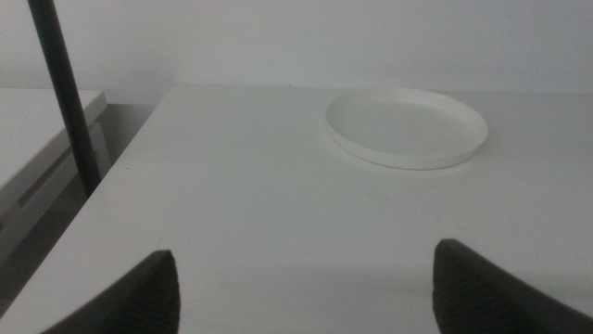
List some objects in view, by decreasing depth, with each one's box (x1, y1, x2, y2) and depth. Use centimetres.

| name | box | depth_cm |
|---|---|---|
| white round tray | [326, 88, 487, 170] | 51.1 |
| black metal pole | [29, 0, 101, 197] | 33.3 |

